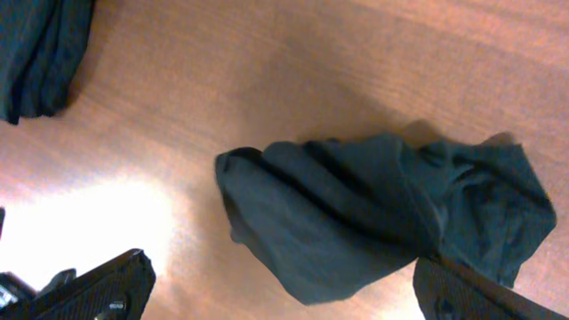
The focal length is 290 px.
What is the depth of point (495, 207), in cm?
30.3
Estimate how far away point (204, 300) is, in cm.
39.0
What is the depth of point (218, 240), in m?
0.39
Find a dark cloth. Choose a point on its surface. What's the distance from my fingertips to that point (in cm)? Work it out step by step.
Where the fingertips would meet: at (281, 265), depth ≈ 9.5 cm
Dark cloth: at (342, 208), depth ≈ 30.6 cm
Ahead = object depth − fingertip depth = 30.6 − 9.5 = 21.1 cm
Right of the fingertips ≈ 6.5 cm
Down from the fingertips ≈ 1.7 cm
Distance = √(ahead² + right² + down²) = √(21.1² + 6.5² + 1.7²) = 22.1 cm
